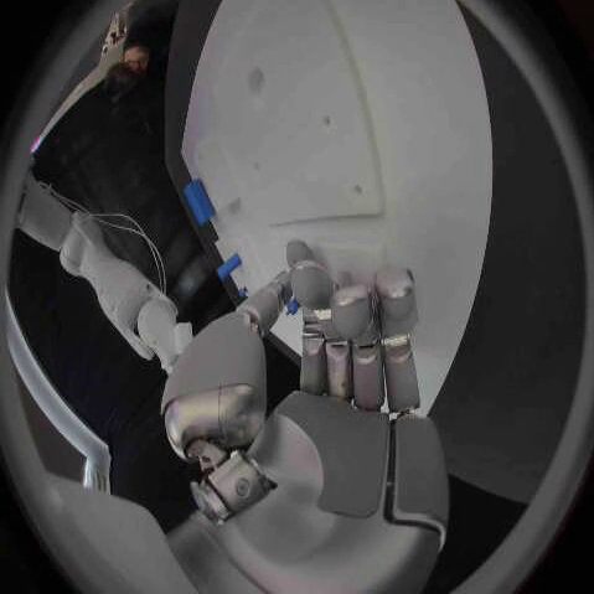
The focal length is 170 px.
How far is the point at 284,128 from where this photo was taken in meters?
0.08

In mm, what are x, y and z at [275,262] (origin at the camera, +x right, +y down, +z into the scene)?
(-24, -31, 186)

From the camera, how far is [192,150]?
0.19m

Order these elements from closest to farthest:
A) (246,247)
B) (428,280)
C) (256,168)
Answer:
(428,280), (256,168), (246,247)

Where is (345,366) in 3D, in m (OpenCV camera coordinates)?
(0.028, 0.033, 0.093)

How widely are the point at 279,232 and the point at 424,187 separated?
12.0cm

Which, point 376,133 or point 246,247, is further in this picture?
point 246,247

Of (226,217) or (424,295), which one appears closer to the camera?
(424,295)

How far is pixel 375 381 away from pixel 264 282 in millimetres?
189

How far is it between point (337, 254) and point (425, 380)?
119 mm

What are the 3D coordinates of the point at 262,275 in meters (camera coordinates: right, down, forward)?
(-0.049, -0.024, 0.233)

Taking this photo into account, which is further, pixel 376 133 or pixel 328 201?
pixel 328 201

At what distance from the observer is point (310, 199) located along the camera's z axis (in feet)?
0.33

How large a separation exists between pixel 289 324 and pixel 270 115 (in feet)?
0.77

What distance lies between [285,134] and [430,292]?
115mm

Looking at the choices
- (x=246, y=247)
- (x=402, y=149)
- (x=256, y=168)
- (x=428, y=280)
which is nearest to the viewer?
(x=402, y=149)

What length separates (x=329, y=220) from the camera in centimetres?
10.6

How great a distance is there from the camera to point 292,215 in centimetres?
11.9

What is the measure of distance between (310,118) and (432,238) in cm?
8.0

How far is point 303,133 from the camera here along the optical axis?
77 mm

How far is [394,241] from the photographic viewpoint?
0.08 meters

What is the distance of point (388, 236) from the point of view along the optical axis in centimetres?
8.4

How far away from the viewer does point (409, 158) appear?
2.18 inches
